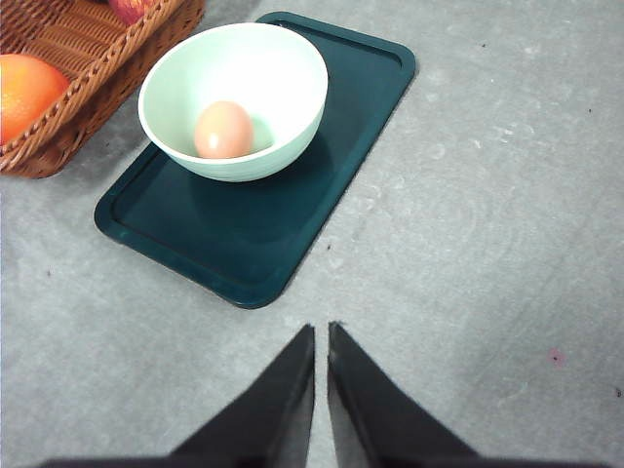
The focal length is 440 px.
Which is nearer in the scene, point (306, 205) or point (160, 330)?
point (160, 330)

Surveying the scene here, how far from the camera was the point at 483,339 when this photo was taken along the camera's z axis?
278 mm

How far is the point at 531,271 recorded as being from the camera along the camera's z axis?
29.6cm

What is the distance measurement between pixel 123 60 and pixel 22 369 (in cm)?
23.2

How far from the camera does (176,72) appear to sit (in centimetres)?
33.3

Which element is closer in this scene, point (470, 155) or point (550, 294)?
point (550, 294)

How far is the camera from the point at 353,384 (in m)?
0.089

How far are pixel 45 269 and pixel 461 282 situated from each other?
0.297 meters

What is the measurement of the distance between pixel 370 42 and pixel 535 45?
0.479ft

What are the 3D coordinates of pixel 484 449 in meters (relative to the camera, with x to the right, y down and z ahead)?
(0.092, 0.123, 0.250)

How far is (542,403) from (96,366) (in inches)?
10.91

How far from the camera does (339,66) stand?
0.393 m

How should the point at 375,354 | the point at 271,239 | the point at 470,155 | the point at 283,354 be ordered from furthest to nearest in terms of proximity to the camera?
the point at 470,155
the point at 271,239
the point at 375,354
the point at 283,354

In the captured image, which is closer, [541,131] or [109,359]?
[109,359]

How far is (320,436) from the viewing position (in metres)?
0.259

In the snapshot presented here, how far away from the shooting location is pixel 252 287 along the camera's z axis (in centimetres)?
29.7

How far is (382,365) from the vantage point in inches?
10.83

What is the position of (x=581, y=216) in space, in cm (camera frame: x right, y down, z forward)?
(18.4, -1.1, 31.2)

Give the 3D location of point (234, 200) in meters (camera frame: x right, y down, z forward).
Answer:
(-0.065, -0.025, 0.335)

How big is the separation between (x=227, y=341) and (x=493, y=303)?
0.175m

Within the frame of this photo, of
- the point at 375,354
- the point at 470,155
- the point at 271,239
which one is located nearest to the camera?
the point at 375,354

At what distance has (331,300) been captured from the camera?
0.297 meters
